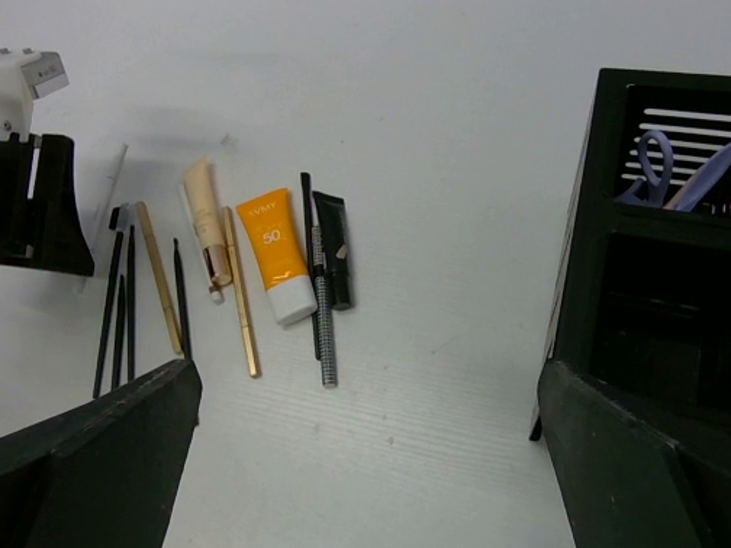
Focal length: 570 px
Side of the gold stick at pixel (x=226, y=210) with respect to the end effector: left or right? Left.
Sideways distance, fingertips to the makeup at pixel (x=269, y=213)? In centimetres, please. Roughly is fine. Left: 8cm.
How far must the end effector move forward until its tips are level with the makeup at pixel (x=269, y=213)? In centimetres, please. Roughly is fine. 26cm.
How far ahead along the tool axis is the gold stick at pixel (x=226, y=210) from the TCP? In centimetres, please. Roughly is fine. 28cm.
